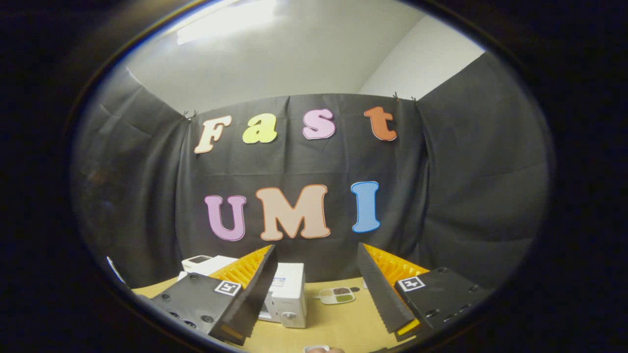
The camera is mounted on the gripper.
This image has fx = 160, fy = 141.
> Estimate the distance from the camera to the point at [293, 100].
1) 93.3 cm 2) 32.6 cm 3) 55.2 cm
1) 93.3 cm
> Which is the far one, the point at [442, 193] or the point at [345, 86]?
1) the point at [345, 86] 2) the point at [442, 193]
1) the point at [345, 86]
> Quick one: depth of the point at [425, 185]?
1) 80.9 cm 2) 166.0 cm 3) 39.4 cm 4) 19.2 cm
1) 80.9 cm
